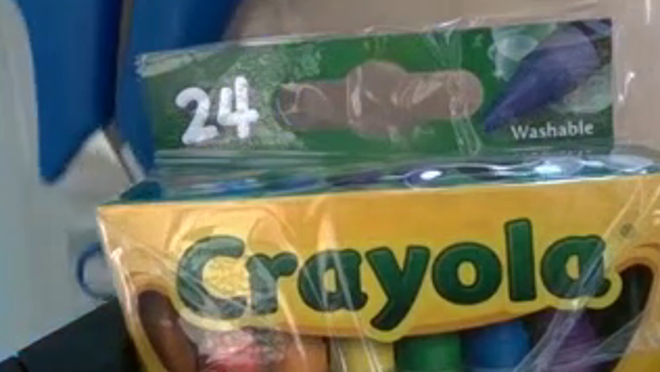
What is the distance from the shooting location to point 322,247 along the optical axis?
0.076 m

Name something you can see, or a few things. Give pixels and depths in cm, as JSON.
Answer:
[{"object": "yellow-green crayon box", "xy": [393, 362], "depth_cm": 7.7}]

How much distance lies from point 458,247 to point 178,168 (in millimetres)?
40

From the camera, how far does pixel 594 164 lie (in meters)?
0.080

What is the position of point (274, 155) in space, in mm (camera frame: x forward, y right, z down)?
(90, -7, -4)

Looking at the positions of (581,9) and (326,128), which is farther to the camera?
(581,9)

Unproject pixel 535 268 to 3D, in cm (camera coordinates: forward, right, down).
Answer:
(7.5, 2.3, 0.9)

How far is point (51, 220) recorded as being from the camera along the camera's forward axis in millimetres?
131

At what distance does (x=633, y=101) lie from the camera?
12.5 centimetres

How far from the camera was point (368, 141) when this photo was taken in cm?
8.8

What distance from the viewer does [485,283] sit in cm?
7.6

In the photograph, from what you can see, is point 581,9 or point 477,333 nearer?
point 477,333

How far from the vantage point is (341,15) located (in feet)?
0.420

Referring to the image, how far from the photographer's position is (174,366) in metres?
0.079

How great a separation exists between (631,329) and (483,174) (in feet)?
0.080
